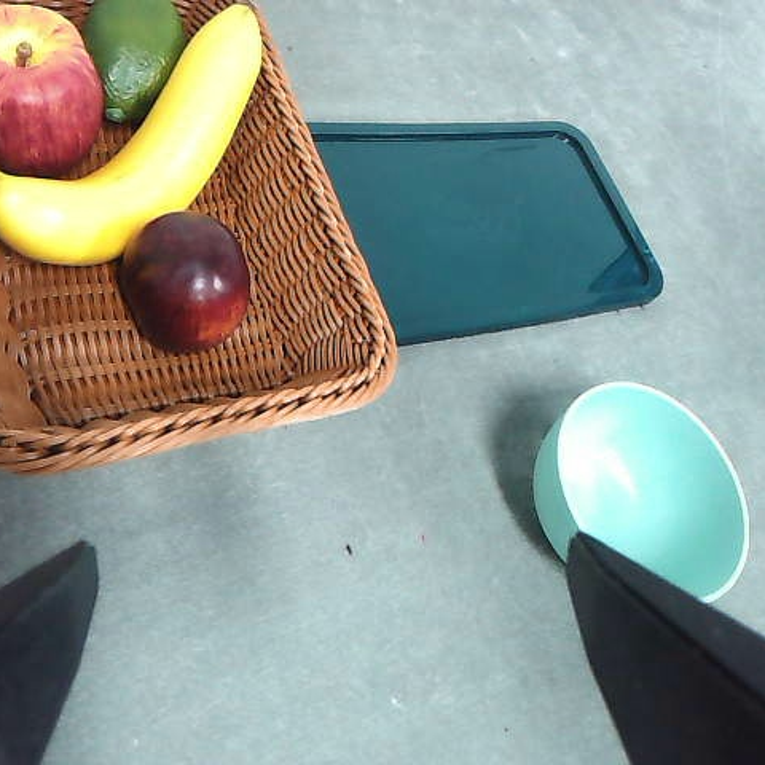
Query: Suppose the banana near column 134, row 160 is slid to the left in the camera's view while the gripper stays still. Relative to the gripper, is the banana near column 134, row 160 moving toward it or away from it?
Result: away from it
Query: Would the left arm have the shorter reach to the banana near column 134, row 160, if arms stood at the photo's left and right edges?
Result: yes
